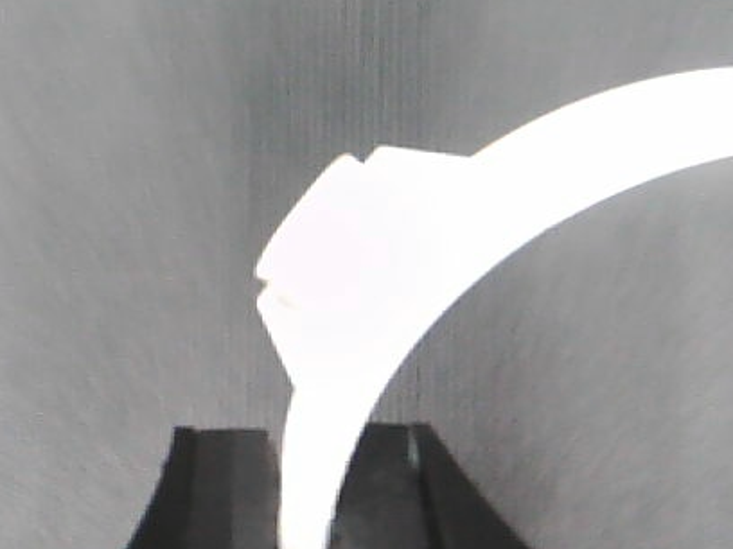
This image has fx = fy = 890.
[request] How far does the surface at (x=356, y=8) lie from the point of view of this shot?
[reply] 22.4 cm
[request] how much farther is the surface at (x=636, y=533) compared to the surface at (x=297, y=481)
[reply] 12.1 cm
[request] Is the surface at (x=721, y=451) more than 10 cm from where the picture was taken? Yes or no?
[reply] Yes
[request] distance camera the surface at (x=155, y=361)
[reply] 22.1 cm
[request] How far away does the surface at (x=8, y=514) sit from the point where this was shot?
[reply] 21.9 cm
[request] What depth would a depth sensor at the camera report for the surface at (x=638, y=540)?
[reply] 22.2 cm
